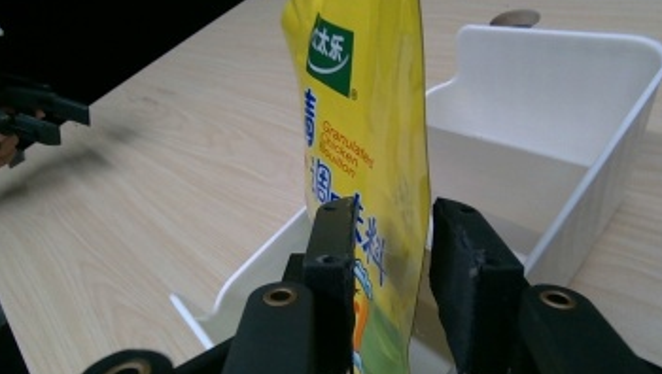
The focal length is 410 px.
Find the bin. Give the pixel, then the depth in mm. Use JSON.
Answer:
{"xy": [617, 133], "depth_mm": 157}

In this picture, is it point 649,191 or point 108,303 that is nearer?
point 649,191

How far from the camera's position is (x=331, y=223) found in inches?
3.49

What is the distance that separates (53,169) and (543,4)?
0.62 m

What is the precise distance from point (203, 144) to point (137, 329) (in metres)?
0.22

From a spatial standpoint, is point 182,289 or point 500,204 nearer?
point 500,204

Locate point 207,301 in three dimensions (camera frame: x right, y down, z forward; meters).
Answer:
(-0.088, 0.082, 0.297)

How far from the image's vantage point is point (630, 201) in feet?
0.77

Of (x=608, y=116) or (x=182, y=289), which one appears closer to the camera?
(x=608, y=116)

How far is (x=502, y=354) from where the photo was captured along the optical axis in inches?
2.90

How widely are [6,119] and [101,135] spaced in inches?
5.61

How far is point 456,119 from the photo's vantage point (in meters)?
0.30

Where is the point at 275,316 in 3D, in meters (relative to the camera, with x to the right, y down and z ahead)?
(-0.008, 0.020, 0.063)

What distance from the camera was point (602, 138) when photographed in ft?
0.76

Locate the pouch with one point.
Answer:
(360, 163)

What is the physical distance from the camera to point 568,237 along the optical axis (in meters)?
0.16

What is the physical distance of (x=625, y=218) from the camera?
22.8 centimetres

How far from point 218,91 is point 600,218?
467mm

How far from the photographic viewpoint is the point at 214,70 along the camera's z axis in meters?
0.60
